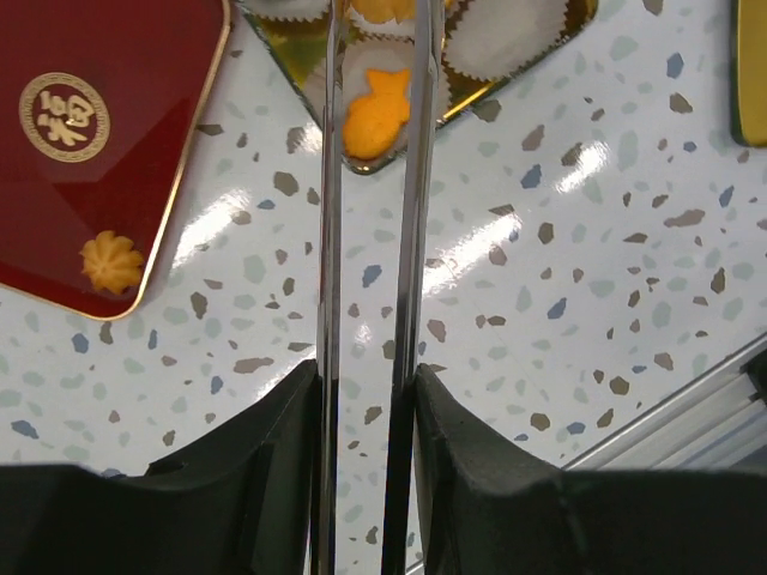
**Question:** The glossy red gold-rimmed tray at <108, 78> closer than 0.12 meters to the fingertips?
Options: No | Yes
**Answer:** No

**Question:** Under 0.5 meters from my fingertips to the orange flower-shaped cookie at <113, 264>?
Options: No | Yes
**Answer:** Yes

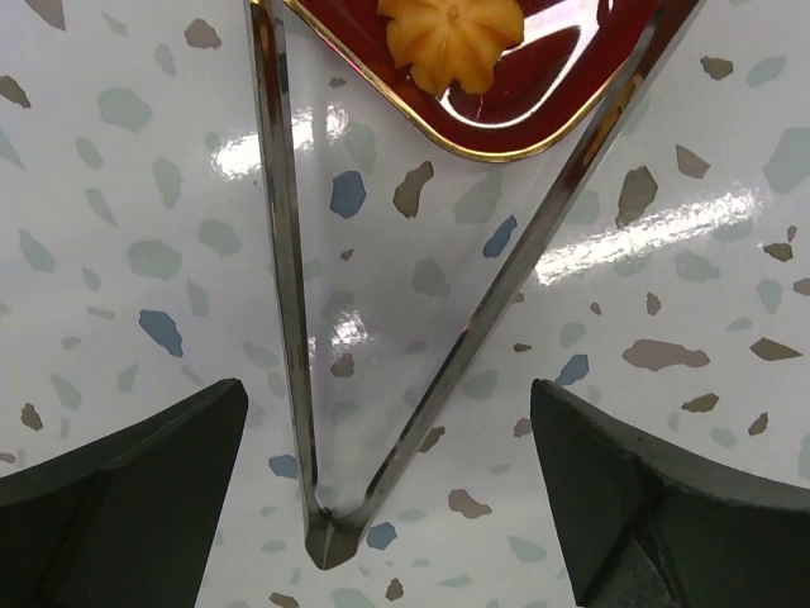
**Question:** The orange flower-shaped cookie at <451, 41> closer than 0.18 meters to the fingertips?
Options: No | Yes
**Answer:** Yes

**Question:** Under 0.14 meters from my fingertips to the red tray at <554, 76>?
Options: No | Yes
**Answer:** Yes

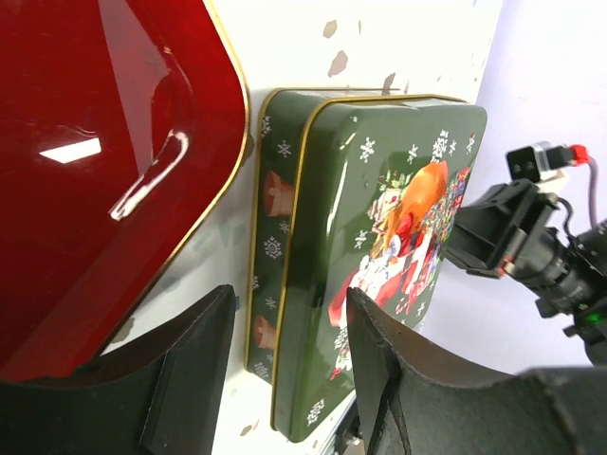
**Question:** The red tray at <125, 118> closer than 0.048 meters to the fingertips?
Options: No | Yes
**Answer:** No

